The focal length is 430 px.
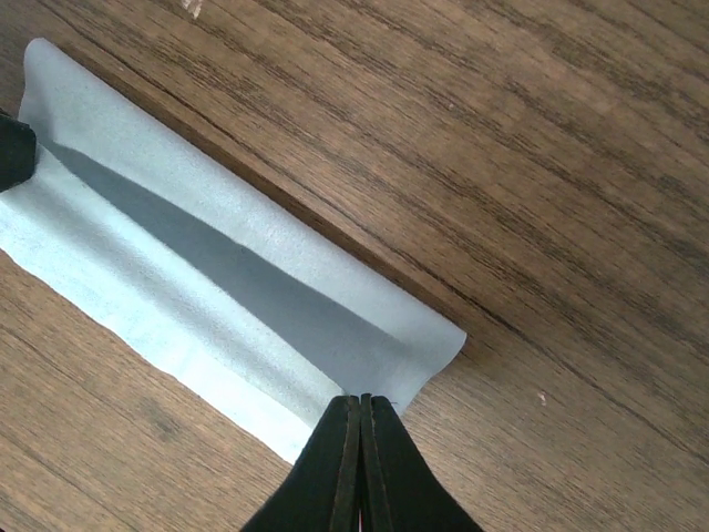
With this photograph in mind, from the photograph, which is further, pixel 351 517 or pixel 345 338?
pixel 345 338

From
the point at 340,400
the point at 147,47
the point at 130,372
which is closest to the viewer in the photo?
the point at 340,400

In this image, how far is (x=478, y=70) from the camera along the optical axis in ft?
0.322

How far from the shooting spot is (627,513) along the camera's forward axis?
0.115m

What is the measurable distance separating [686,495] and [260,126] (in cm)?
14.5

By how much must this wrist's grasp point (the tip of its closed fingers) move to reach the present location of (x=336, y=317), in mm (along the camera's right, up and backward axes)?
(-6, 21, -21)

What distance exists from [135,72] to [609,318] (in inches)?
5.39

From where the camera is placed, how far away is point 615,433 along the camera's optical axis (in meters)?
0.110

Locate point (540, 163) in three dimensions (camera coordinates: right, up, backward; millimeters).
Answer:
(44, 24, -100)

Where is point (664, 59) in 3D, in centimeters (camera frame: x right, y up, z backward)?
(6.6, 4.4, -9.1)

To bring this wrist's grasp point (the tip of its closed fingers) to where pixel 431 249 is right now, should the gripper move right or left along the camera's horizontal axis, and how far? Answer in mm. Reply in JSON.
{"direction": "right", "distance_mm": 18}

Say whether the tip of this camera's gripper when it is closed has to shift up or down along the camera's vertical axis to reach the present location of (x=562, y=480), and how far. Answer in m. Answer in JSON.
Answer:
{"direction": "down", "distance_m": 0.024}

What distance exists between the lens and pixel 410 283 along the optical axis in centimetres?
11.2

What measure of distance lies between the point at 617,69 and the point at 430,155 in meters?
0.043

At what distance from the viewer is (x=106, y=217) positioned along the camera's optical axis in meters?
0.123

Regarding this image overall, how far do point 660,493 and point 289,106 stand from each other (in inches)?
5.44

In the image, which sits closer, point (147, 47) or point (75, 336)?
point (147, 47)

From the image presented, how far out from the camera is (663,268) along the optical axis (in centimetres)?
10.0

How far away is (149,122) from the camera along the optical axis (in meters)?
0.115

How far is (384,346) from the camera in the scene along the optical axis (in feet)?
0.380

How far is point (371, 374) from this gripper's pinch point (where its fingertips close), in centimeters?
2.4

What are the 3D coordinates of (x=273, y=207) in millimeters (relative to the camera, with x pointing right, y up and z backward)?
(-21, 15, -114)

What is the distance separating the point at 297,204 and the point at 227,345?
0.046m

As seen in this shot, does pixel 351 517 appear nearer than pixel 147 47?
Yes

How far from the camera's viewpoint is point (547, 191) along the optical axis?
0.331ft

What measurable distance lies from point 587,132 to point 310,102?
0.213ft

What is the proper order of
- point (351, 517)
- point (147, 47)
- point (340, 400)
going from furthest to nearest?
1. point (147, 47)
2. point (340, 400)
3. point (351, 517)
